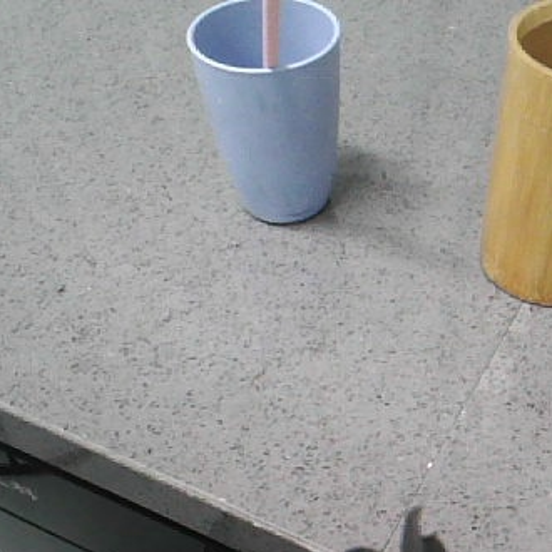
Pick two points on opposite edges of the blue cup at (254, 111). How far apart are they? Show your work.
Actual size ≈ 6.8 cm
Edge pixels: (208, 111), (337, 111)
Apparent size = 337 - 208 = 129 px
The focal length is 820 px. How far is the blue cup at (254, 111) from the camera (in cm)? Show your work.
Distance from the camera = focal length × actual size / apparent size = 820 × 6.8 / 129 = 43.2 cm
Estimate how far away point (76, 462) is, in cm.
41.4
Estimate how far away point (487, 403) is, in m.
0.405
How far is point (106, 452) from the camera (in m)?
0.389
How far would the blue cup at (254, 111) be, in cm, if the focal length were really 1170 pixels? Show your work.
Distance from the camera = focal length × actual size / apparent size = 1170 × 6.8 / 129 = 61.7 cm
